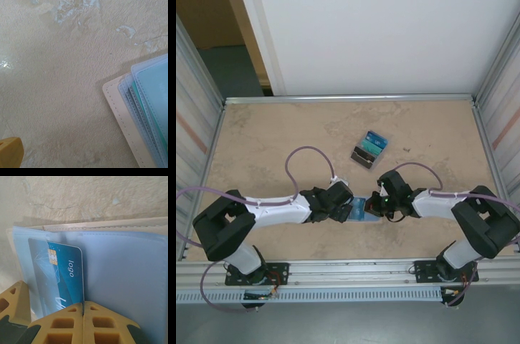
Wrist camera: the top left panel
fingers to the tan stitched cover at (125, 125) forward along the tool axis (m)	0.019
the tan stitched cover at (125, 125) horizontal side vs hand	right
